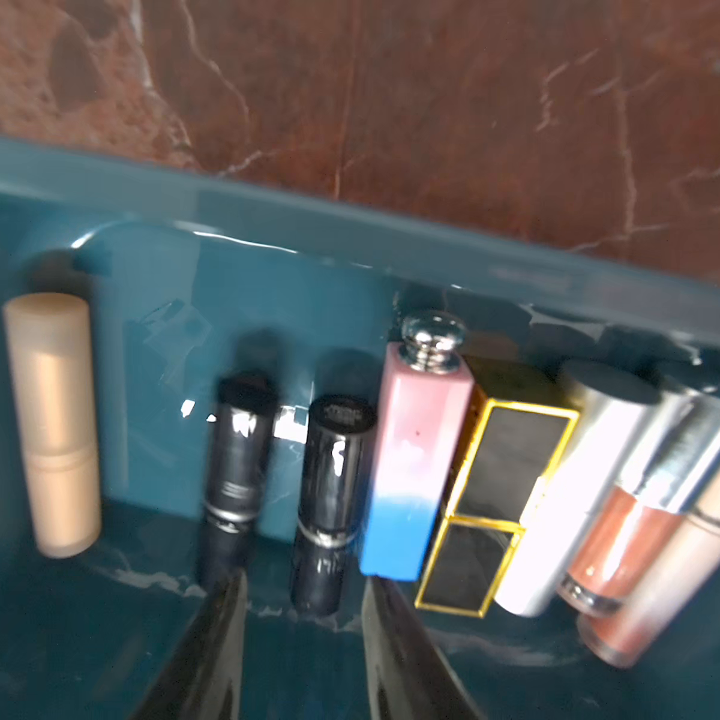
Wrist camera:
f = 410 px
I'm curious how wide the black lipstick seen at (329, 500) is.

20 millimeters

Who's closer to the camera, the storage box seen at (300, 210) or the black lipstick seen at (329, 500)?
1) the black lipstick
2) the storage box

2) the storage box

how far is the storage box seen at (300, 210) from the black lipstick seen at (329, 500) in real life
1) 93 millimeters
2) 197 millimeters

1) 93 millimeters

